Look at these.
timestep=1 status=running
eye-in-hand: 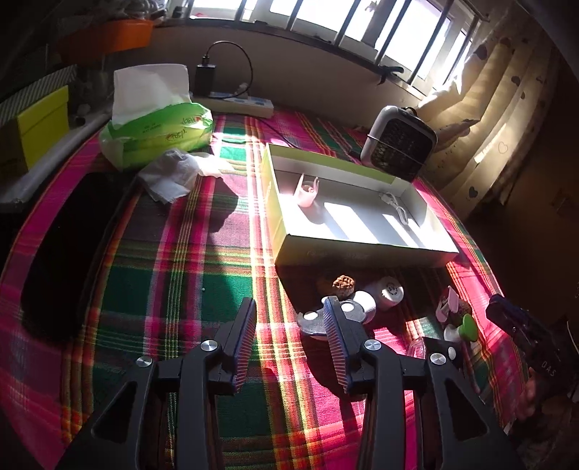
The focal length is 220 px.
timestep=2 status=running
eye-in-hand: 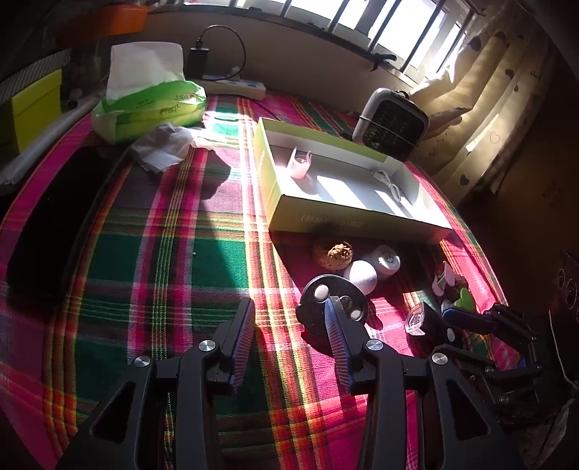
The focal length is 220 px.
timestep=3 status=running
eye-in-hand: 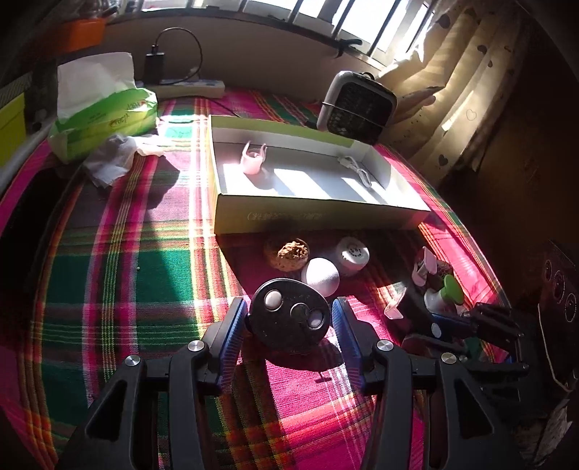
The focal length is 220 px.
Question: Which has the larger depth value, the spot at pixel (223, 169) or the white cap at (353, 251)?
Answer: The spot at pixel (223, 169).

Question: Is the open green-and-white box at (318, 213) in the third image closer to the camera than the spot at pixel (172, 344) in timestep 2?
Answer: No.

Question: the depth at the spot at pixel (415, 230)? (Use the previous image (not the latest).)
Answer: 21.4 centimetres.

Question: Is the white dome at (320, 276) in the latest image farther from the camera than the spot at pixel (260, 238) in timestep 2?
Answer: No.

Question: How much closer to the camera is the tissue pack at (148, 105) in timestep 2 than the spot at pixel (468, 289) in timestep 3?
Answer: 4.6 centimetres.

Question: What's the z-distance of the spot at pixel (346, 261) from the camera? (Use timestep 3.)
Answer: 15.8 centimetres.

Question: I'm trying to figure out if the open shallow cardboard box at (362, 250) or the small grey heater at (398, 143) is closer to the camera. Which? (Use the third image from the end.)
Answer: The open shallow cardboard box.

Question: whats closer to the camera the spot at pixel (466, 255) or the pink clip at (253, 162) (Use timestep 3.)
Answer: The pink clip at (253, 162).

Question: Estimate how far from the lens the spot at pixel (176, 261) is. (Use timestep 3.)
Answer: 13.2 centimetres.

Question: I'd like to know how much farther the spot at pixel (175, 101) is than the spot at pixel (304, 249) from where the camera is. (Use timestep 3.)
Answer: 15.6 centimetres.

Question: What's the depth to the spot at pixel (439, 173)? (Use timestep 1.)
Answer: 69.4 centimetres.

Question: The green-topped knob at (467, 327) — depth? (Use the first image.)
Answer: 16.1 centimetres.

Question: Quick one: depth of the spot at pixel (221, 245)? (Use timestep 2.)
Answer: 15.2 centimetres.

